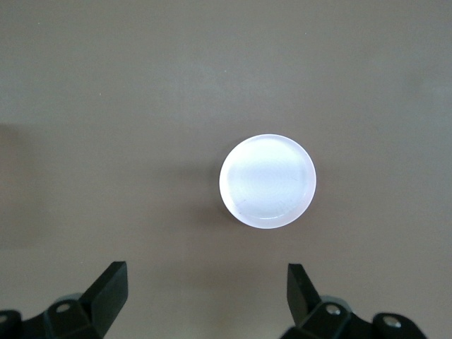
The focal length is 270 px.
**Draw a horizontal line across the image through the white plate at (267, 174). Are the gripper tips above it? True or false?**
false

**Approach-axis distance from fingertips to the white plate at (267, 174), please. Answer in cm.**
about 37.6 cm

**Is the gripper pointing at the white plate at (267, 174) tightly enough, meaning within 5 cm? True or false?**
false

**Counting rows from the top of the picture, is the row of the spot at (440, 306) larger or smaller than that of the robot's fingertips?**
larger

